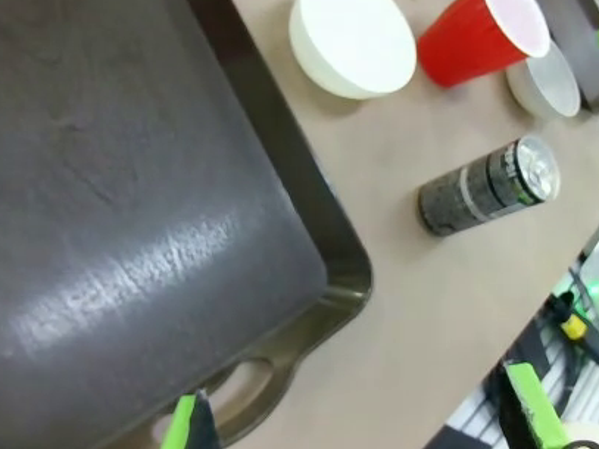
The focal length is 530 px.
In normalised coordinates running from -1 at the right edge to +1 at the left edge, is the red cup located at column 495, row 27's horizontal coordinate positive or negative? negative
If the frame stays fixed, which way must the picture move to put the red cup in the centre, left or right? left
